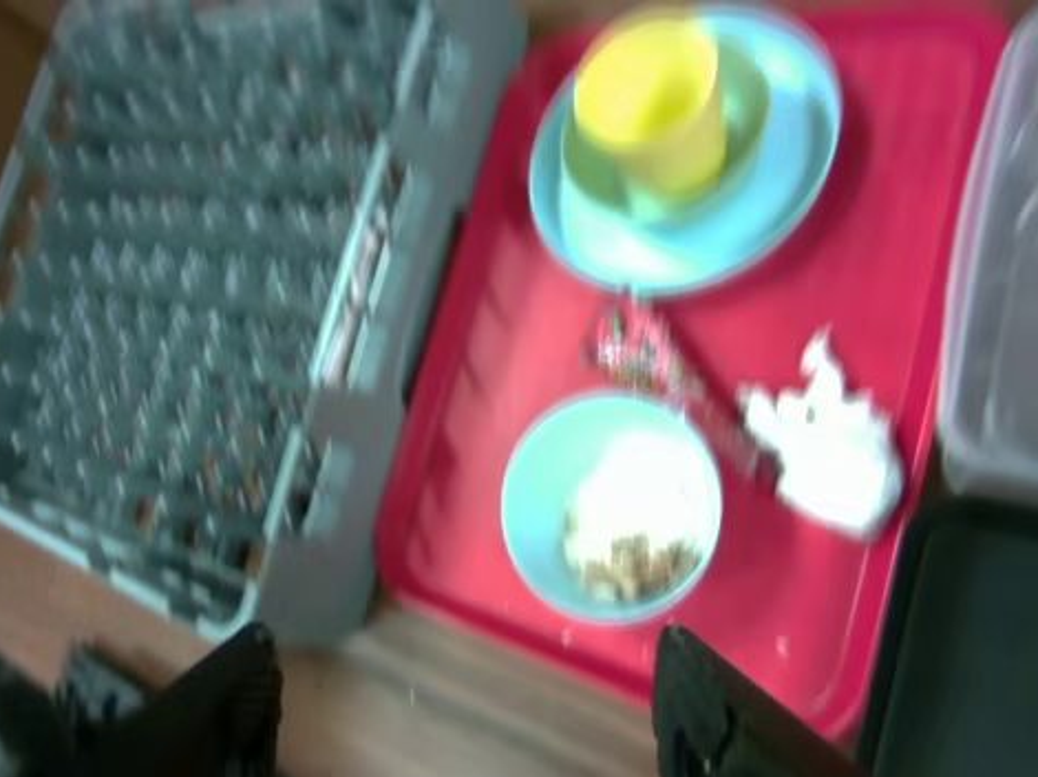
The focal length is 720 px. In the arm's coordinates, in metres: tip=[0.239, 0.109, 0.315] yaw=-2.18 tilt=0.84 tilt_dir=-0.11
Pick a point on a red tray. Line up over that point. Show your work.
Red tray: pixel (785, 608)
Spot straight below the gripper: (759, 620)
Error right in the image ≈ 0.013 m
Error up in the image ≈ 0.006 m
Image right, in the arm's axes = (cos(yaw), sin(yaw)) = (cos(-2.18), sin(-2.18)) = (-0.572, -0.820)
Image up, in the arm's axes = (-sin(yaw), cos(yaw)) = (0.820, -0.572)
Move = error right × image right + error up × image up = 0.013 × (-0.572, -0.820) + 0.006 × (0.820, -0.572) = (-0.003, -0.014) m
Goal = tip + move = (0.239, 0.109) + (-0.003, -0.014) = (0.236, 0.095) m
Distance to move = √((-0.003)² + (-0.014)²) = 0.014 m
Lined up before the move (within 0.02 m)? 0.014 < 0.02, so yes
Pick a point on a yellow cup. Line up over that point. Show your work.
Yellow cup: pixel (645, 80)
Spot straight below the gripper: (759, 620)
Error right in the image ≈ -0.018 m
Error up in the image ≈ 0.269 m
Image right, in the arm's axes = (cos(yaw), sin(yaw)) = (cos(-2.18), sin(-2.18)) = (-0.572, -0.820)
Image up, in the arm's axes = (-sin(yaw), cos(yaw)) = (0.820, -0.572)
Move = error right × image right + error up × image up = -0.018 × (-0.572, -0.820) + 0.269 × (0.820, -0.572) = (0.231, -0.139) m
Goal = tip + move = (0.239, 0.109) + (0.231, -0.139) = (0.470, -0.030) m
Distance to move = √(0.231² + (-0.139)²) = 0.270 m
Lined up before the move (within 0.02 m)? 0.270 ≥ 0.02, so no
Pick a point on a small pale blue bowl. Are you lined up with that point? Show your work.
Small pale blue bowl: pixel (573, 431)
Spot straight below the gripper: (759, 620)
Error right in the image ≈ -0.088 m
Error up in the image ≈ 0.103 m
Image right, in the arm's axes = (cos(yaw), sin(yaw)) = (cos(-2.18), sin(-2.18)) = (-0.572, -0.820)
Image up, in the arm's axes = (-sin(yaw), cos(yaw)) = (0.820, -0.572)
Move = error right × image right + error up × image up = -0.088 × (-0.572, -0.820) + 0.103 × (0.820, -0.572) = (0.135, 0.013) m
Goal = tip + move = (0.239, 0.109) + (0.135, 0.013) = (0.374, 0.122) m
Distance to move = √(0.135² + 0.013²) = 0.136 m
Lined up (within 0.02 m)? 0.136 ≥ 0.02, so no
